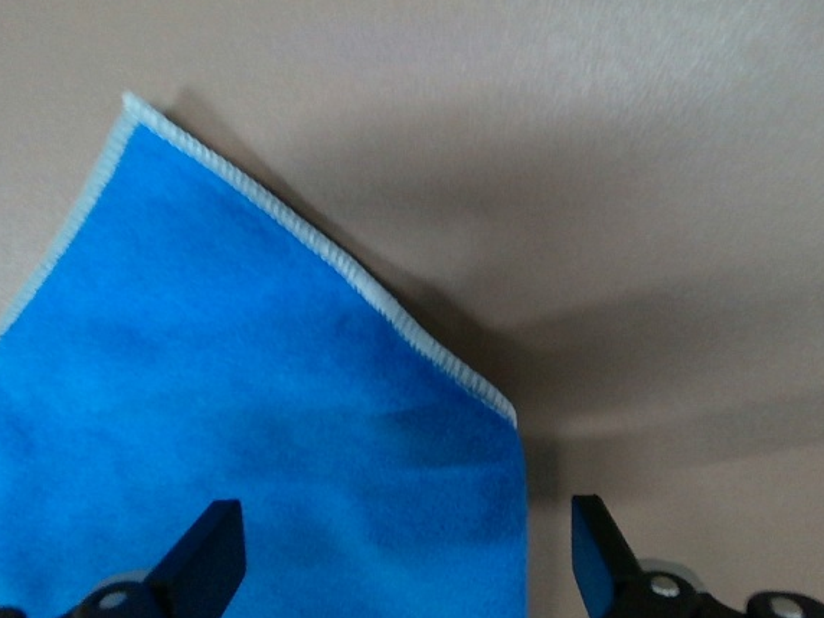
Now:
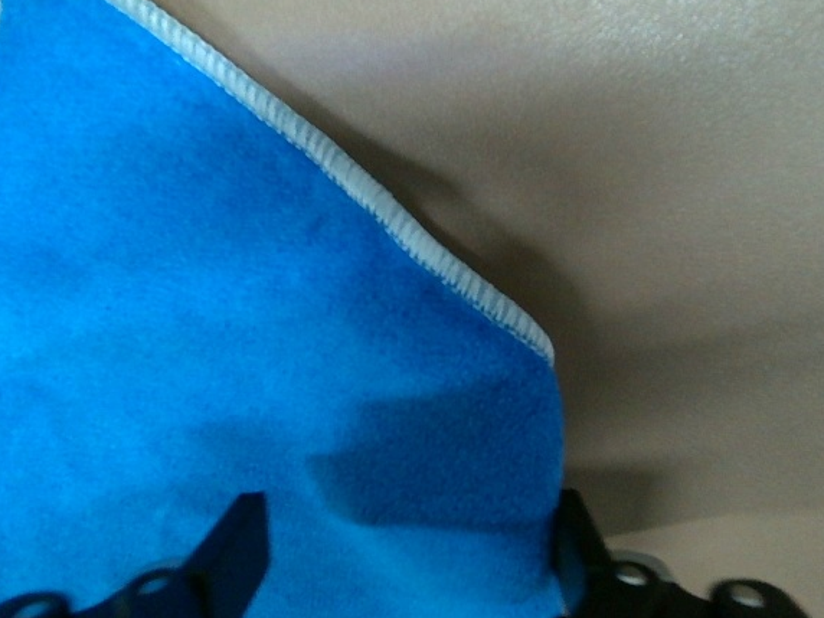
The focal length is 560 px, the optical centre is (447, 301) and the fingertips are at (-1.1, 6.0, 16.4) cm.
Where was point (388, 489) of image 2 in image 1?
[390, 515]
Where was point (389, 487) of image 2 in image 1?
[391, 514]
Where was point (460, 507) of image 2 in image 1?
[446, 528]
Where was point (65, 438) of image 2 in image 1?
[124, 476]
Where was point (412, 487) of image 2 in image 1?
[409, 513]
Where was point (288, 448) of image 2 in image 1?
[309, 485]
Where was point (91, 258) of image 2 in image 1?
[164, 336]
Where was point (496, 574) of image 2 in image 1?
[473, 580]
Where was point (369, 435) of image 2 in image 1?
[376, 474]
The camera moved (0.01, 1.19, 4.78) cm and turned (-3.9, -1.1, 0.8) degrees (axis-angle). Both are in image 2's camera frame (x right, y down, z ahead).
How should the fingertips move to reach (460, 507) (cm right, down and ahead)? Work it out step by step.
In image 1: (446, 528)
Lens distortion: small, but the parallax is too slight for a reliable depth
Depth ≈ 14.1 cm
Right of the camera = (x - centre x) · depth / focal length = (460 - 447) · 14.1 / 560 = 0.3 cm
Down from the camera = (y - centre y) · depth / focal length = (507 - 301) · 14.1 / 560 = 5.2 cm
From the fingertips = (right, down, depth) - fingertips = (0.3, 5.2, 14.1) - (-1.1, 6.0, 16.4) = (1.4, -0.8, -2.3) cm
Is that point where the fingertips would close? yes
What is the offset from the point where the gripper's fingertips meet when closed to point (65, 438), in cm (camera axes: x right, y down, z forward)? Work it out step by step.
In image 1: (124, 476)
Lens distortion: small
Without the rotation = (124, 476) rotated by (3.9, 1.1, -0.8) degrees = (146, 438)
Shift in x = 146 - 65 = 81 px
Pixels from centre = 146 - 447 = -301 px
Depth = (focal length · move right - pixels from centre · move ahead) / shift = (560 · 0.01 - (-301) · 4.78) / 81 = (5.6 - (-1438.78)) / 81 = 1444.38 / 81 = 17.8 cm
Right of the camera ≈ -12.3 cm
Down from the camera ≈ 4.4 cm
From the fingertips = (right, down, depth) - fingertips = (-12.3, 4.4, 17.8) - (-1.1, 6.0, 16.4) = (-11.2, -1.6, 1.4) cm
Is that point where the fingertips would close? no
